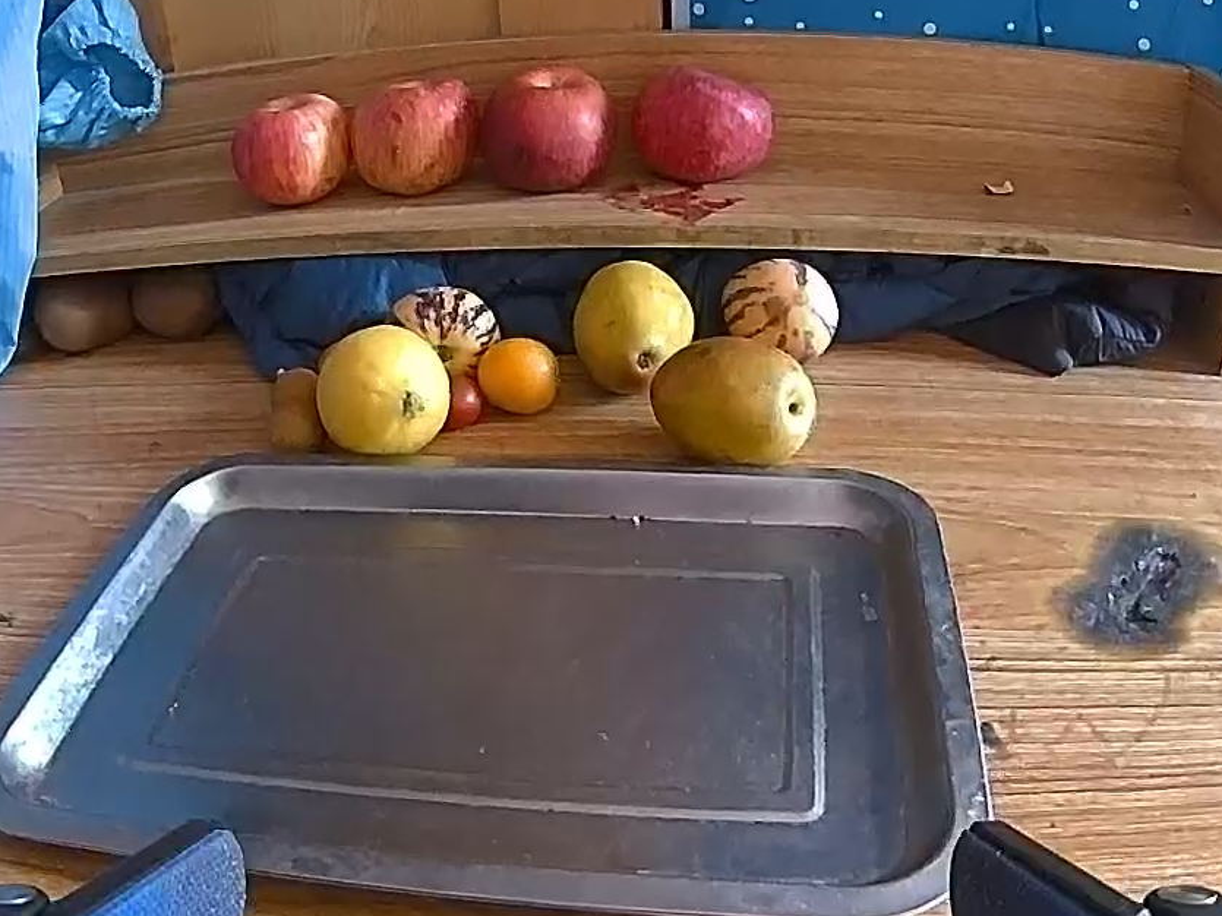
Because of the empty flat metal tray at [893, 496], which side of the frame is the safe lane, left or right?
left
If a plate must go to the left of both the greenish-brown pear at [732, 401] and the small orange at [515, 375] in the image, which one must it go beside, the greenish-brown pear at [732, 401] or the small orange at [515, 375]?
the small orange
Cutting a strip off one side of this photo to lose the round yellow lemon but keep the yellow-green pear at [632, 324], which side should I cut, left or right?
left
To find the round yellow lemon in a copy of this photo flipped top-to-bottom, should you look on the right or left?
left
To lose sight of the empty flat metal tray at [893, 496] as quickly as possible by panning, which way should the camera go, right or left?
left
